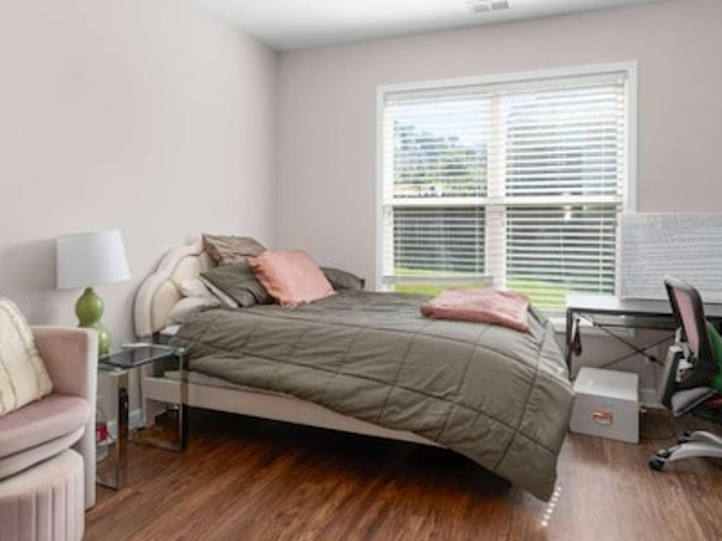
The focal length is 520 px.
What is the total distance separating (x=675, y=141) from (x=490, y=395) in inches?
95.0

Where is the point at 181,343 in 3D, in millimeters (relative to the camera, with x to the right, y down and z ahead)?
(-1000, 398, 2919)

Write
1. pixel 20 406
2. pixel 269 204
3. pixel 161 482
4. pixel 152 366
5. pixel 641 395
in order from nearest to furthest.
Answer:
1. pixel 20 406
2. pixel 161 482
3. pixel 152 366
4. pixel 641 395
5. pixel 269 204

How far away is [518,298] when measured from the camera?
3182 mm

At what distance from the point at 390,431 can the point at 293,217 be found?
2.53 meters

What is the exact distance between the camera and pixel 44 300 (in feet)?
8.32

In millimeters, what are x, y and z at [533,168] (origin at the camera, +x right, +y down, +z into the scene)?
(1299, -777, 3854)

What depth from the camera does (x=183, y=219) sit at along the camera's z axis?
11.4 feet

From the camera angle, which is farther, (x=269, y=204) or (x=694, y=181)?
(x=269, y=204)

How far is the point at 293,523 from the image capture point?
2.12 meters

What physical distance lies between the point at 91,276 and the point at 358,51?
2856 millimetres

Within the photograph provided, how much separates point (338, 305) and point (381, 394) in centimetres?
100

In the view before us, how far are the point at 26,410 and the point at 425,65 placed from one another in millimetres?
3454

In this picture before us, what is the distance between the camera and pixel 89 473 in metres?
2.17

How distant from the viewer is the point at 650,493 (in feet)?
7.73

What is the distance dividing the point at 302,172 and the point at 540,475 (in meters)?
3.12

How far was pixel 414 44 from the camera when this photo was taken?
4031 millimetres

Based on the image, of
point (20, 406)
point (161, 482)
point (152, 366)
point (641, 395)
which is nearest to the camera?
point (20, 406)

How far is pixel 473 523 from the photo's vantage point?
212cm

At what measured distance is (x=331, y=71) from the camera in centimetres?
429

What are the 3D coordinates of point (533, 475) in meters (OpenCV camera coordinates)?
(0.69, 0.81, 2.12)

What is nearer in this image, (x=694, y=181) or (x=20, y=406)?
(x=20, y=406)
